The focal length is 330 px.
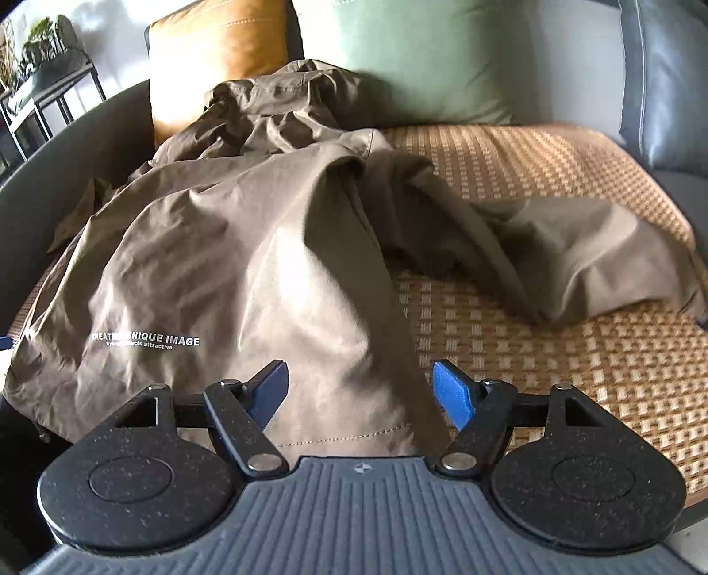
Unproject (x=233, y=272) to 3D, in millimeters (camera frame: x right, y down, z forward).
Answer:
(-109, -16, 271)

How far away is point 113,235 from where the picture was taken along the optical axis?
0.287 meters

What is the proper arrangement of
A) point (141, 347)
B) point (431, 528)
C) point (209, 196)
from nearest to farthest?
point (431, 528)
point (141, 347)
point (209, 196)

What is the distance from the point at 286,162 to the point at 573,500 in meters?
0.311

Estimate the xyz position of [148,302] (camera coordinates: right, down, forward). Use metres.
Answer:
(-0.182, 0.009, 0.242)

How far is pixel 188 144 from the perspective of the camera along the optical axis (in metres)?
0.458

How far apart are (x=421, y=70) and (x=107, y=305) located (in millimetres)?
553

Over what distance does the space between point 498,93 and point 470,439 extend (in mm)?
603

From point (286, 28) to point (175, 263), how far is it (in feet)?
1.810

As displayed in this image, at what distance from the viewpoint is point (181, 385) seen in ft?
0.707

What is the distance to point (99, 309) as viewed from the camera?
253 millimetres

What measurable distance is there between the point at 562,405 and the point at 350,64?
58.4cm

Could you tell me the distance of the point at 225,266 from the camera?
0.272m

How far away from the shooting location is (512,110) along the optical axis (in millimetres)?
505

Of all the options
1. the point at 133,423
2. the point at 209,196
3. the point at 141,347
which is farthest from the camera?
the point at 209,196

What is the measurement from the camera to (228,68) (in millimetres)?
505

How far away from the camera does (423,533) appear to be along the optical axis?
0.040 metres

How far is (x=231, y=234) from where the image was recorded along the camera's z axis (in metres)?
0.284

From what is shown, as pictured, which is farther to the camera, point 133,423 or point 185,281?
point 185,281

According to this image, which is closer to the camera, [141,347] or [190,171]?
[141,347]

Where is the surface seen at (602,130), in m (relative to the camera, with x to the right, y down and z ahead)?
(0.520, -0.346, 0.501)

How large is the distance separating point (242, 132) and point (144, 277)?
1.182 ft
